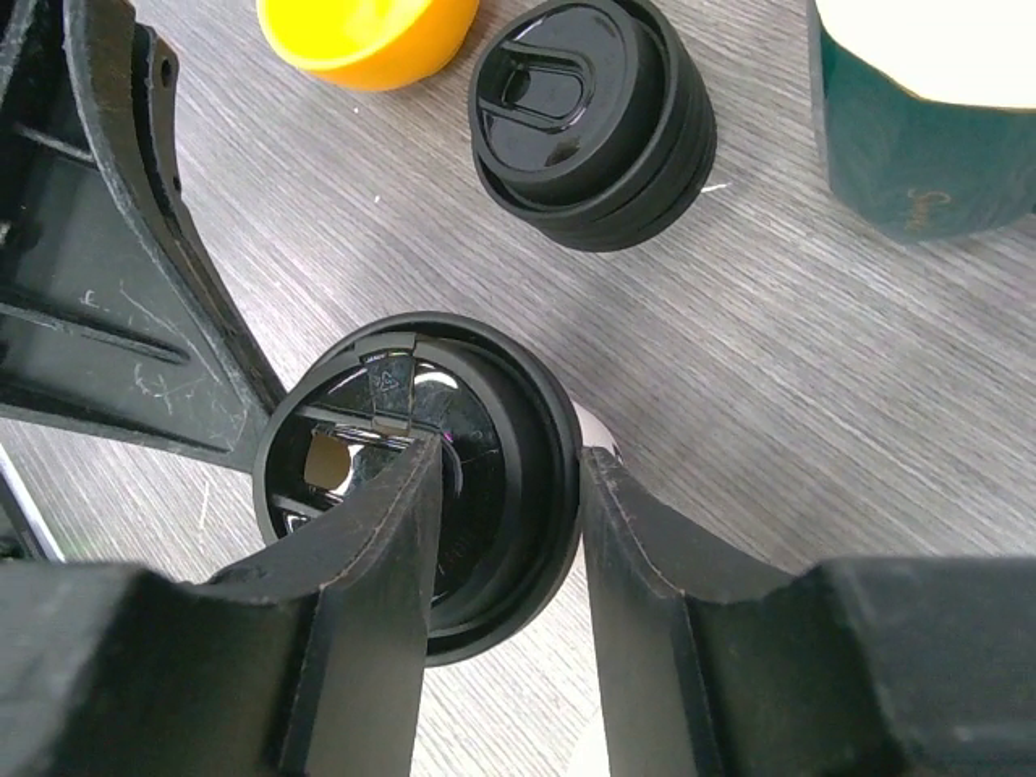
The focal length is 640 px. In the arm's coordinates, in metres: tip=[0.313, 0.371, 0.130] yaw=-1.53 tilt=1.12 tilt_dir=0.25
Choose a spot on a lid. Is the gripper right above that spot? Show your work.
Lid: at (570, 84)
Spot straight below the gripper: (509, 464)
Error right in the image ~ -0.002 m
Error up in the image ~ 0.140 m
Image right, in the arm's axes = (cos(yaw), sin(yaw)) = (cos(-1.53), sin(-1.53)) = (0.041, -0.999)
Image up, in the arm's axes = (-sin(yaw), cos(yaw)) = (0.999, 0.041)
Move = error right * image right + error up * image up = -0.002 * (0.041, -0.999) + 0.140 * (0.999, 0.041) = (0.140, 0.008) m
Target = tip + move = (0.313, 0.371) + (0.140, 0.008) = (0.453, 0.379) m
Length of the move = sqrt(0.140**2 + 0.008**2) = 0.140 m
Lined up (within 0.02 m)? 0.140 >= 0.02, so no
